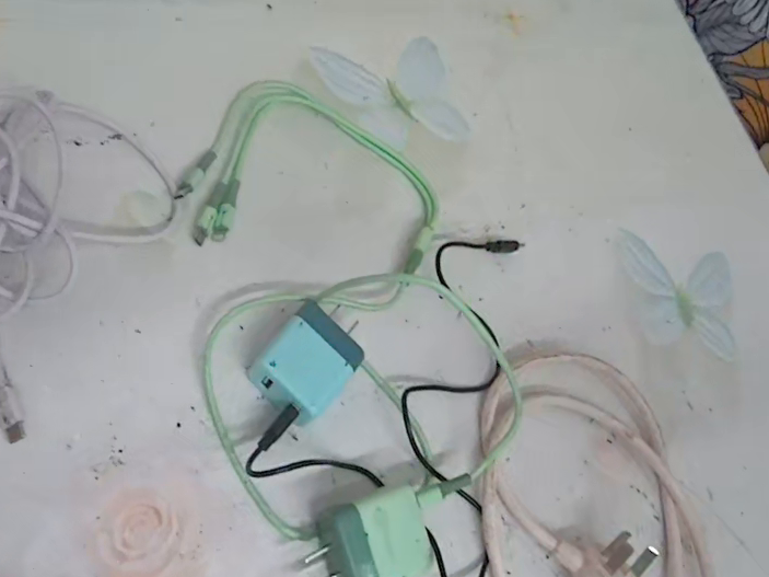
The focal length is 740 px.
I'd like the distance from the camera to the teal adapter seen at (x=301, y=374). A rough figure will do. Write numbers in words. Thirty-six centimetres.
Determine whether the teal adapter seen at (x=301, y=374) is wider than 2.5 centimetres. (yes/no) Yes.
